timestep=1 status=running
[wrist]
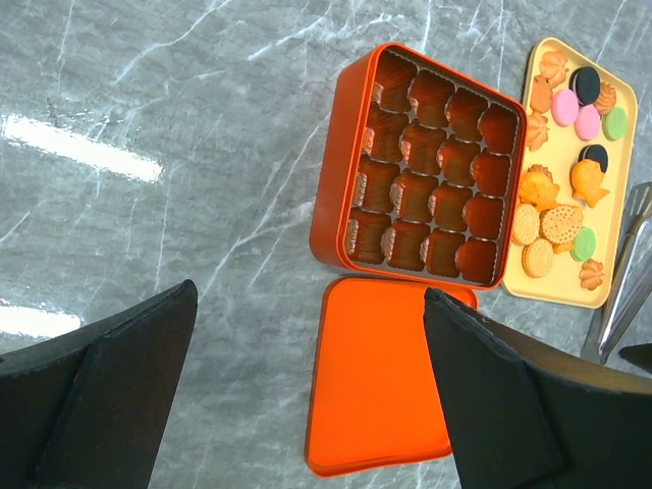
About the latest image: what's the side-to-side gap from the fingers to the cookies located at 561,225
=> right: 29.0 cm
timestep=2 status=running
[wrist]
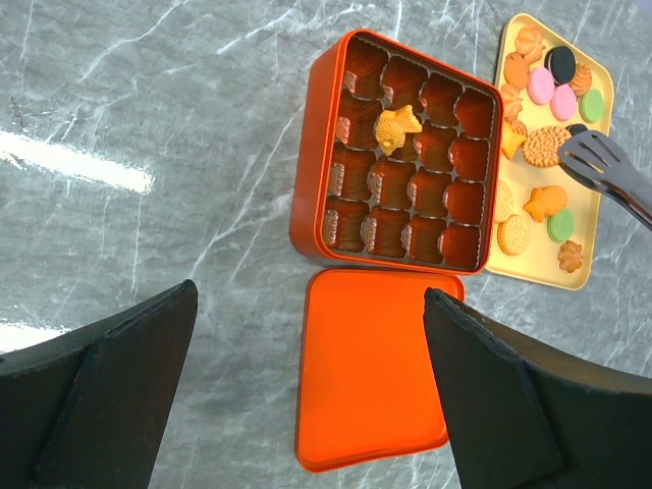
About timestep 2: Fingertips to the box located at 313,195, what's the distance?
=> 17.5 cm
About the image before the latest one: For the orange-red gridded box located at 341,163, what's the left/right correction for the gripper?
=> right: 1.7 cm
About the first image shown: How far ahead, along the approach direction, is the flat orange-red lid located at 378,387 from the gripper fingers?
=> 6.3 cm
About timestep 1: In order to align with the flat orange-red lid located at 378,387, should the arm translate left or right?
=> right
